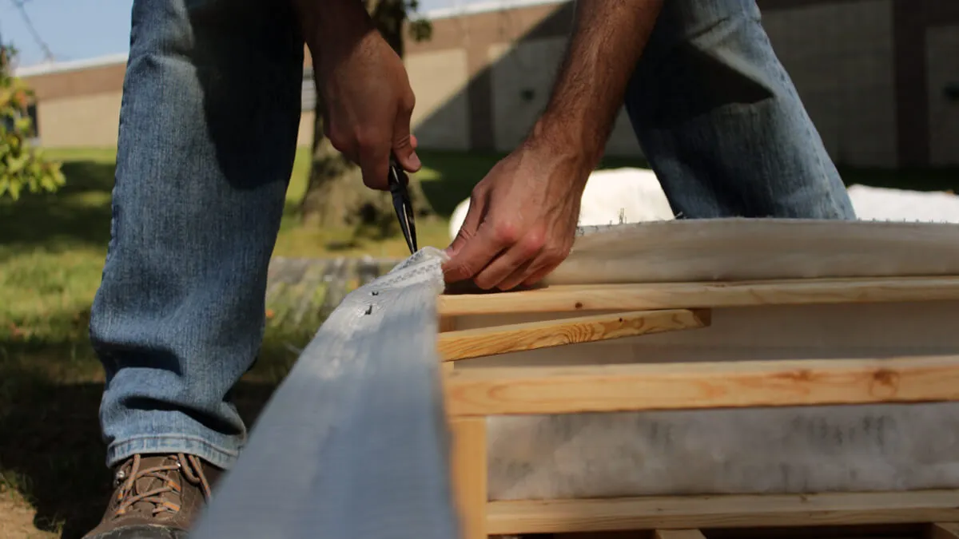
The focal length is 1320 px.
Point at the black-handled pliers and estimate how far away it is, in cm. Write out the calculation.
Position in the image: (403, 203)
Edges: (391, 156), (413, 252)
Size in pixels = sqrt((413 - 391)^2 + (252 - 156)^2) = 98 px
True size ≈ 9.0 cm
Depth = focal length * true size / size in pixels = 1320 * 9.0 / 98 = 121.2 cm
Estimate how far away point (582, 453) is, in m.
1.00
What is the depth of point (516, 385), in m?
0.77
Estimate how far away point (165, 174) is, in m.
1.16
